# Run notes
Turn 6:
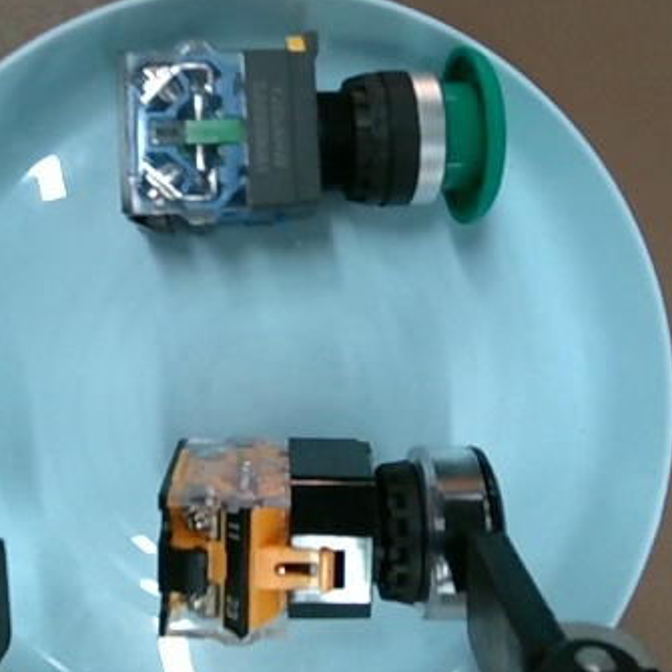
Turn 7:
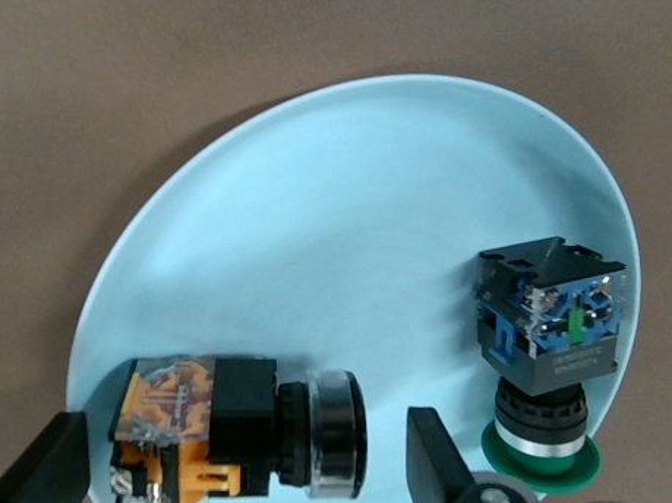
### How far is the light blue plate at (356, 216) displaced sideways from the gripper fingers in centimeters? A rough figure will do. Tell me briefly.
For the light blue plate at (356, 216): 3 centimetres right.

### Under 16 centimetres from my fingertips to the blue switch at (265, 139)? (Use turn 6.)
yes

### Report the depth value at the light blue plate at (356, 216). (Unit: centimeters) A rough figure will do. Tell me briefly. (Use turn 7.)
Close to 17 centimetres.

